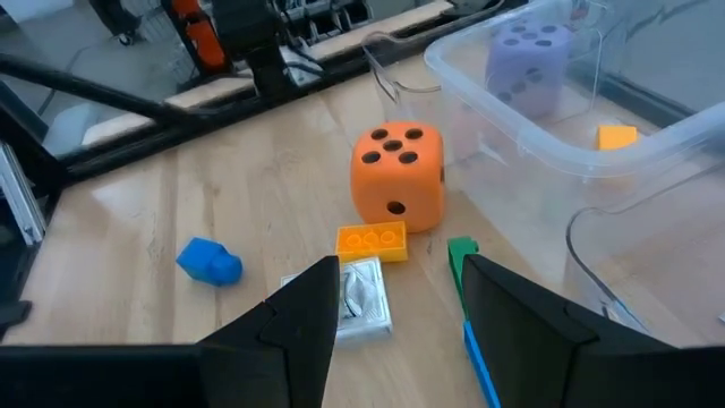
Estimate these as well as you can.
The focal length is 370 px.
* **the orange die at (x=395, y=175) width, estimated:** 3.2 in
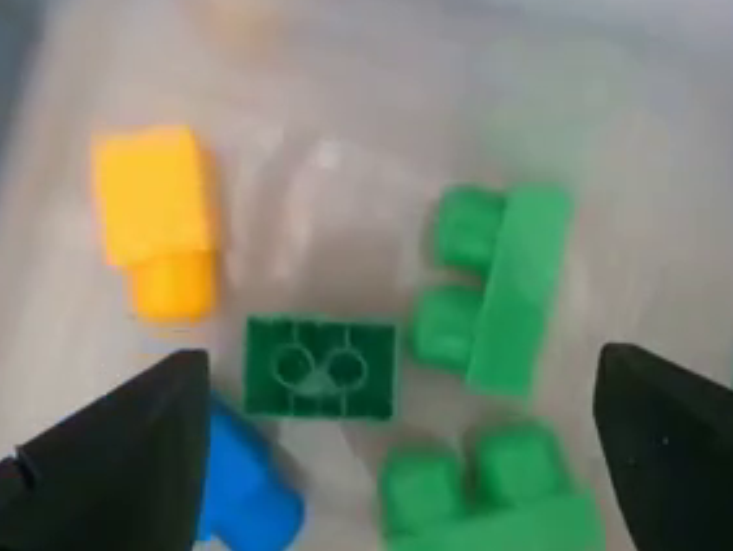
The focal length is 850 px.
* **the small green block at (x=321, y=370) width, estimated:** 1.1 in
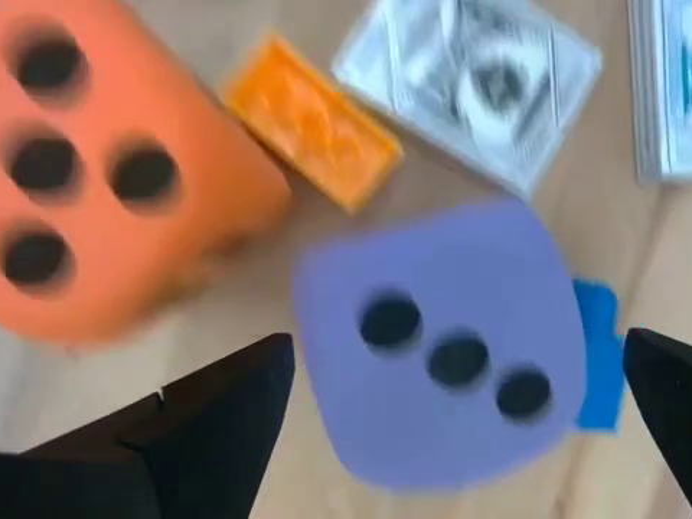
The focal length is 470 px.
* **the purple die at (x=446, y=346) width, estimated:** 3.0 in
